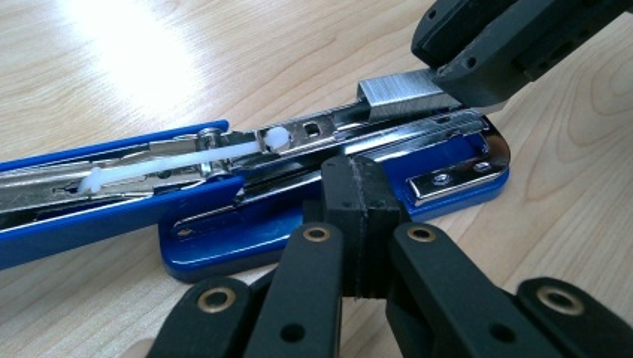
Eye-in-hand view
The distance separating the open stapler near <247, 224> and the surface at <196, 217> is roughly 1.6 centimetres.
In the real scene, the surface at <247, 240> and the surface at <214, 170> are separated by 2.6 centimetres, point to point.
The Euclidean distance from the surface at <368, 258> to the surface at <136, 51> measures 17.5 centimetres.
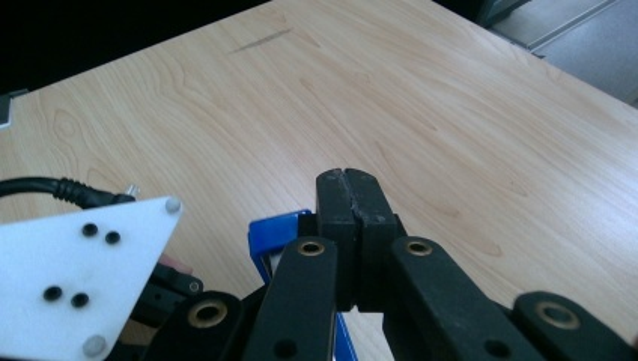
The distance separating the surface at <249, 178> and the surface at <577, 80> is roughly 37.4 centimetres.
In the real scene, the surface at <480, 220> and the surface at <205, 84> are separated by 30.5 centimetres, point to point.
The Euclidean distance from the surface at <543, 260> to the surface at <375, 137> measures 17.0 centimetres.
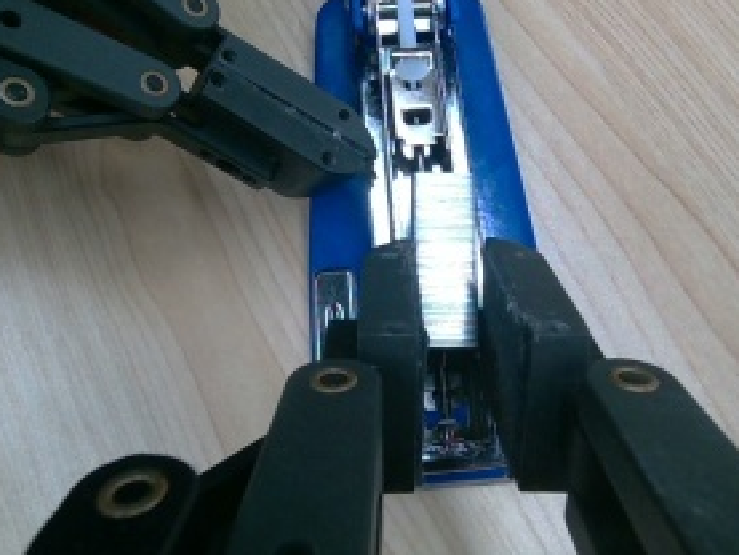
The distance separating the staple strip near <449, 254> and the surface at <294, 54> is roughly 10.5 centimetres.
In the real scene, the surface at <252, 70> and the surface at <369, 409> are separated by 8.1 centimetres, point to point.
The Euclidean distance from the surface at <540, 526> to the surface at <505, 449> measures 6.5 centimetres.
